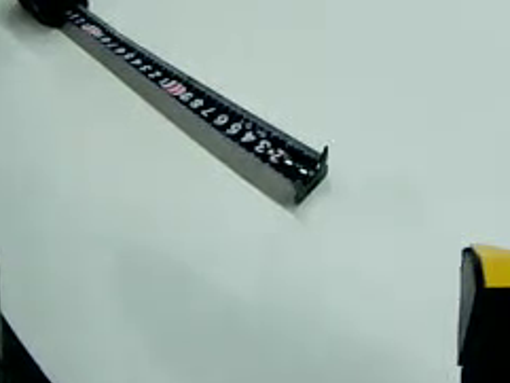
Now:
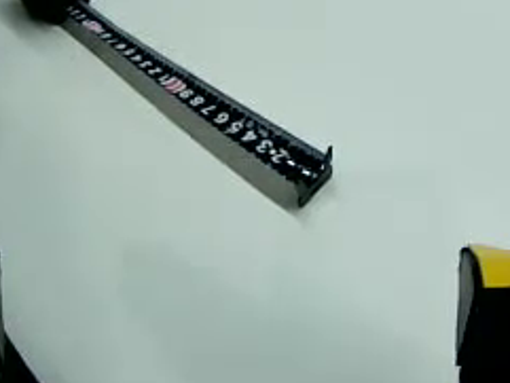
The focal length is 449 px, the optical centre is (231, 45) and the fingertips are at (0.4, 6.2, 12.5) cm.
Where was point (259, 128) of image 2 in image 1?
[257, 129]
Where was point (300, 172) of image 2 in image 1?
[297, 171]
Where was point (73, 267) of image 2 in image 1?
[73, 264]
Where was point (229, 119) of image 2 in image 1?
[228, 121]
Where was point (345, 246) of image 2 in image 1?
[342, 243]
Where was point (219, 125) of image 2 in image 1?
[218, 127]
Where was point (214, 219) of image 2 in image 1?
[214, 216]
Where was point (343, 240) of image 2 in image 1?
[340, 236]
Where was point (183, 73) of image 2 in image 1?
[182, 76]
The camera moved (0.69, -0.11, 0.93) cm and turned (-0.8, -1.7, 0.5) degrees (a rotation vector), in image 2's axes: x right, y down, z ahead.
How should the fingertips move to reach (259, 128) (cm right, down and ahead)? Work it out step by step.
Match in image 1: (257, 129)
Lens distortion: small
Corrected for the turn = (257, 129) rotated by (0.8, 1.7, -0.5) degrees = (271, 122)
Parallax in x = 271 - 259 = 12 px
Pixels from centre = 271 - 231 = 40 px
Depth = (focal length · move right - pixels from centre · move ahead) / parallax = (449 · 0.69 - 40 · 0.93) / 12 = (309.81 - 37.2) / 12 = 272.61 / 12 = 22.7 cm
Right of the camera = (x - centre x) · depth / focal length = (259 - 231) · 22.7 / 449 = 1.4 cm
Down from the camera = (y - centre y) · depth / focal length = (128 - 45) · 22.7 / 449 = 4.2 cm
Offset = (right, down, depth) - fingertips = (1.4, 4.2, 22.7) - (0.4, 6.2, 12.5) = (1.0, -2.0, 10.2) cm
Is that point where the fingertips would close? no
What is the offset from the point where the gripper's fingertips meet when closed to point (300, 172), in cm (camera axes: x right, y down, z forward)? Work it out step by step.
Match in image 1: (297, 171)
Lens distortion: too large to triangulate
Estimated depth ≈ 19.7 cm
Right of the camera ≈ 3.1 cm
Down from the camera ≈ 5.8 cm
Offset = (right, down, depth) - fingertips = (3.1, 5.8, 19.7) - (0.4, 6.2, 12.5) = (2.7, -0.4, 7.2) cm
Is that point where the fingertips would close? no
